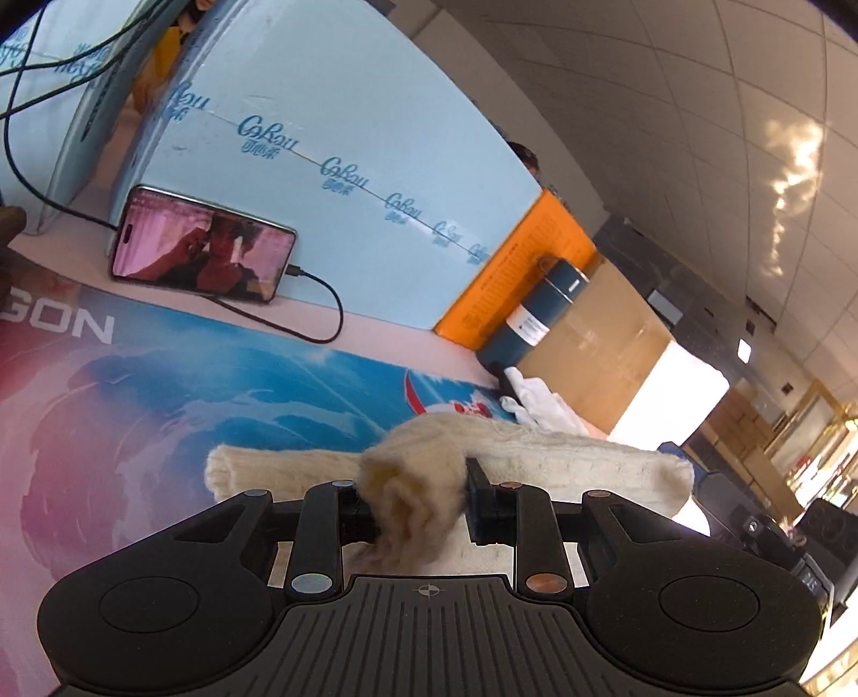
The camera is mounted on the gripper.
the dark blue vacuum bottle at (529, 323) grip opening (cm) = 6.4
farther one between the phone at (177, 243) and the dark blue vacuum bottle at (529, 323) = dark blue vacuum bottle
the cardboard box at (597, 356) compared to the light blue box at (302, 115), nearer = light blue box
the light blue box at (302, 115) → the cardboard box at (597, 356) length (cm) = 69.3
